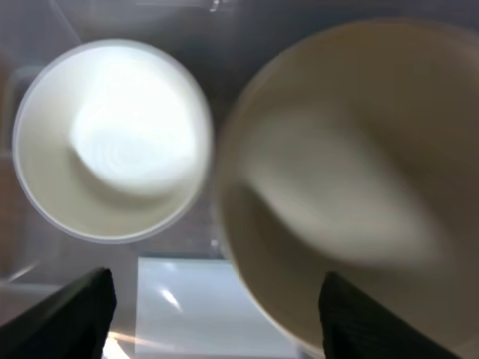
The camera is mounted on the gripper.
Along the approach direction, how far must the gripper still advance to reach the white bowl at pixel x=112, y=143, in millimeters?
142 mm.
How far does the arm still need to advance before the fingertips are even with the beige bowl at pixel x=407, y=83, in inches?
4.2 in.
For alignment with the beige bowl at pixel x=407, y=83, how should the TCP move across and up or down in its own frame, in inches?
Right by 4.1 in, then up by 1.8 in.
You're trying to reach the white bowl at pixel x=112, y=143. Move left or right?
Left.
